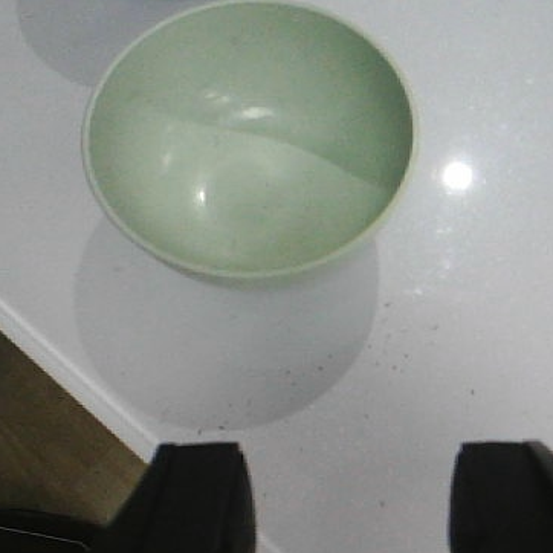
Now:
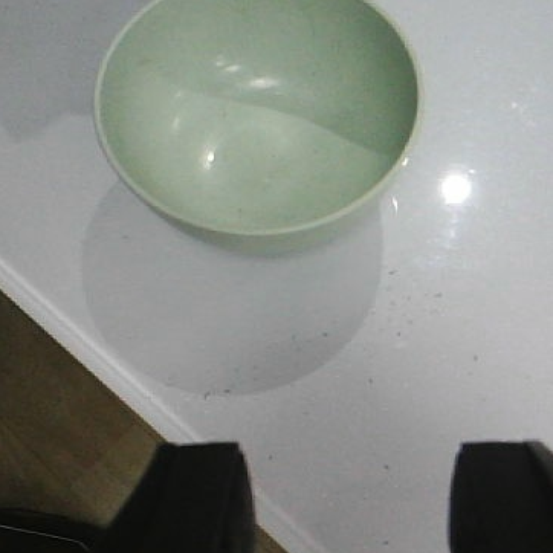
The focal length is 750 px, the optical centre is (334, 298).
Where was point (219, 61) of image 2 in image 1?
[211, 92]
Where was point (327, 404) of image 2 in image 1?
[322, 440]
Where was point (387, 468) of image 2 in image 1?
[382, 506]
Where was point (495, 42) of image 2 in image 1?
[492, 63]
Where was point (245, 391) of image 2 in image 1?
[239, 428]
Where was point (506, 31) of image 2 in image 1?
[502, 52]
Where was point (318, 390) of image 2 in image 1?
[313, 426]
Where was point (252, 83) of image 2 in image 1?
[245, 112]
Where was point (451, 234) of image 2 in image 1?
[446, 264]
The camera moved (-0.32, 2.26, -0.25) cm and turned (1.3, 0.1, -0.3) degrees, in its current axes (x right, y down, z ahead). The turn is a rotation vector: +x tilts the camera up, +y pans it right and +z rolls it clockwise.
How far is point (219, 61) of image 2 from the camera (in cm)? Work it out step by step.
Same point in image 1: (211, 92)
Lens distortion: small
Corrected for the turn = (211, 92) rotated by (-1.3, -0.1, 0.3) degrees = (211, 109)
Disparity in y = 109 - 61 = 48 px
Pixels from centre = 109 - 298 = -189 px
Depth = (focal length * move down - pixels from centre * move ahead) / disparity = (750 * 2.26 - (-189) * (-0.25)) / 48 = (1695 - 47.25) / 48 = 1647.75 / 48 = 34.3 cm
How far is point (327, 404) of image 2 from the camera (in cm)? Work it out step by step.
Same point in image 1: (322, 440)
Lens distortion: small
Corrected for the turn = (322, 440) rotated by (-1.3, -0.1, 0.3) degrees = (320, 458)
Disparity in y = 458 - 404 = 54 px
Pixels from centre = 458 - 298 = 160 px
Depth = (focal length * move down - pixels from centre * move ahead) / disparity = (750 * 2.26 - 160 * (-0.25)) / 54 = (1695 - (-40)) / 54 = 1735 / 54 = 32.1 cm
